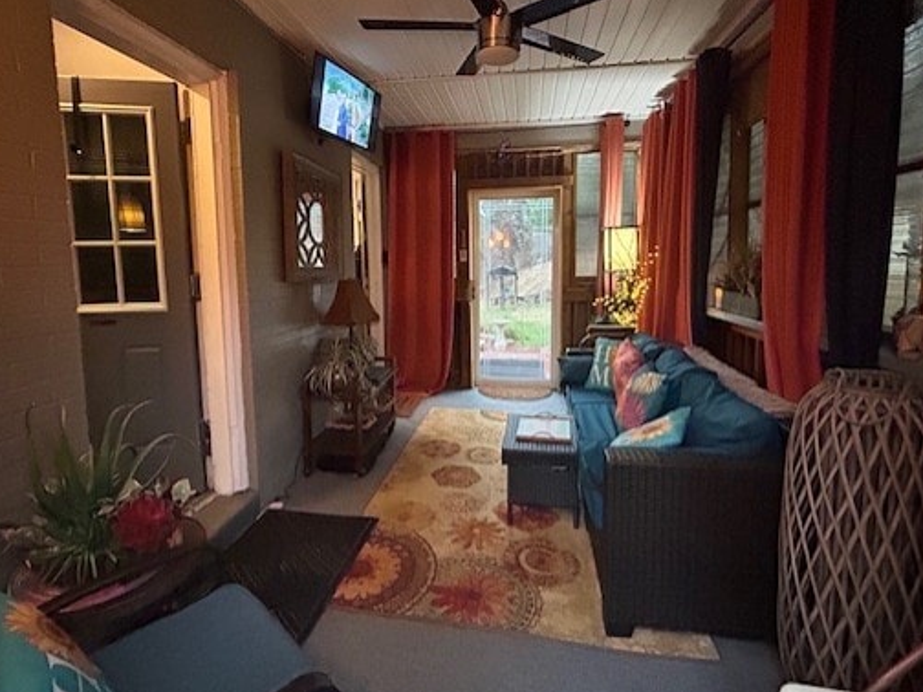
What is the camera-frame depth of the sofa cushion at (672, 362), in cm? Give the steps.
Opposite edges: (654, 363), (696, 363)
Real span across the view ≈ 24.3 cm
Span in pixels = 696 − 654 = 42 px
Focal length ≈ 500 px
Distance = focal length × real span ÷ span in pixels = 500 × 24.3 ÷ 42 = 289.3 cm
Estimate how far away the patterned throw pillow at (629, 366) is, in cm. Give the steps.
Opposite edges: (641, 350), (613, 392)
Real span across the view ≈ 32.5 cm
Span in pixels = √((641 − 613)² + (392 − 350)²) = 50 px
Distance = focal length × real span ÷ span in pixels = 500 × 32.5 ÷ 50 = 325.0 cm
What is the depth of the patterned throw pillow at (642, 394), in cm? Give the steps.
Opposite edges: (654, 370), (622, 431)
Real span across the view ≈ 35.2 cm
Span in pixels = √((654 − 622)² + (431 − 370)²) = 69 px
Distance = focal length × real span ÷ span in pixels = 500 × 35.2 ÷ 69 = 255.1 cm
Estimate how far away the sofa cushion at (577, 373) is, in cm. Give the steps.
Opposite edges: (574, 353), (574, 388)
Real span across the view ≈ 26.7 cm
Span in pixels = 388 − 353 = 35 px
Distance = focal length × real span ÷ span in pixels = 500 × 26.7 ÷ 35 = 381.4 cm
